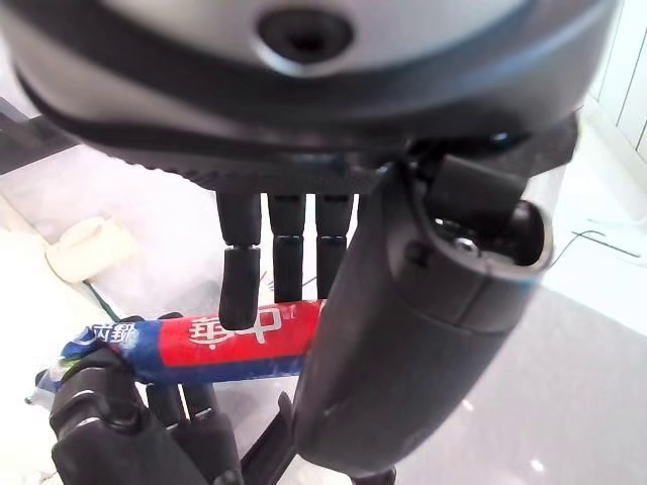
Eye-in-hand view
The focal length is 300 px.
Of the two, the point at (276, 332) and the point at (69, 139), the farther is the point at (69, 139).
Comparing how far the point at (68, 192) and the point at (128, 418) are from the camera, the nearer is the point at (128, 418).
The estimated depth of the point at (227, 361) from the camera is 13.6 cm.
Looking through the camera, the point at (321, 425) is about 8.6 cm away.
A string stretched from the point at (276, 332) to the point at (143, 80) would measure 10.8 cm.
